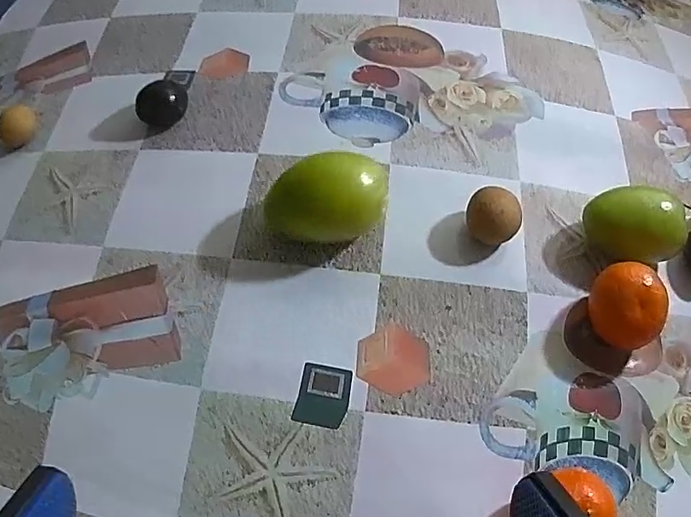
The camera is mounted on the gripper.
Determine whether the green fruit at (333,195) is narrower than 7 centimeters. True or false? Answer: true
